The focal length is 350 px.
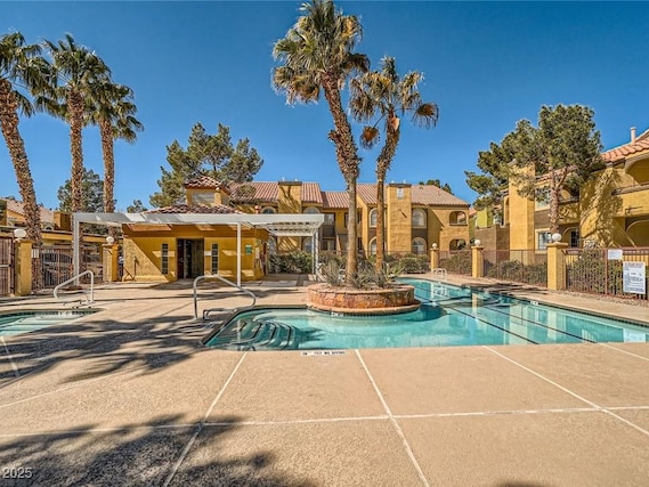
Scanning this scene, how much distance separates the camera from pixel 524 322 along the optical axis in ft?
34.6

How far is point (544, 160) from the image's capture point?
809 inches

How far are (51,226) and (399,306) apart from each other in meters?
34.4

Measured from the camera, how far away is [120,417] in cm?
380

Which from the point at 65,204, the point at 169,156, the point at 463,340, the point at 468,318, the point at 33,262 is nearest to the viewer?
the point at 463,340

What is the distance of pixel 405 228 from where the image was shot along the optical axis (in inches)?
1378

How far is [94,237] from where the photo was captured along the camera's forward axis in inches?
1264

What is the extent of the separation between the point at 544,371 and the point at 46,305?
566 inches

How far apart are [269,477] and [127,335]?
5.96 m

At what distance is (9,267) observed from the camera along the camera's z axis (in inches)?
580

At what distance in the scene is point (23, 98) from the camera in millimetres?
16501

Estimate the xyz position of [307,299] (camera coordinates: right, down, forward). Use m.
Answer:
(-0.63, 2.08, 13.23)

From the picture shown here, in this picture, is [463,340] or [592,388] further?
[463,340]

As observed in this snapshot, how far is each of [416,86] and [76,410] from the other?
17.2 m

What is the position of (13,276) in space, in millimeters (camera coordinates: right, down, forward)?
(-12765, 1356, 14852)

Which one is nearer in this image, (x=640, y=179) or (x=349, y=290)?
(x=349, y=290)

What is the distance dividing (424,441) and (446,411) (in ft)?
2.47

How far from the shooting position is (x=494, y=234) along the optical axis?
2721 cm

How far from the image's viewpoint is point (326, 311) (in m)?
11.5

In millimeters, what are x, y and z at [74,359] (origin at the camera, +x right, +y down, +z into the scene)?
(-4092, 1908, 5912)

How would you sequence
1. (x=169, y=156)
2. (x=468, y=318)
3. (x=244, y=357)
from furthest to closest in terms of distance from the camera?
1. (x=169, y=156)
2. (x=468, y=318)
3. (x=244, y=357)

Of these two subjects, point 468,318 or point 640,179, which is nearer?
point 468,318

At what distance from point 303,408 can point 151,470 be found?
1599 mm
